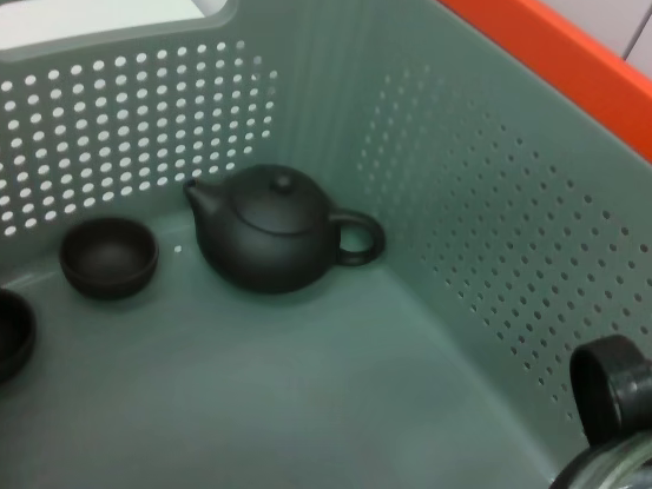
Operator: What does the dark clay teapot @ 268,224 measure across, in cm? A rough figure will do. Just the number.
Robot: 9
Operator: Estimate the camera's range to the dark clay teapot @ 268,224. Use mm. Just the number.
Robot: 391
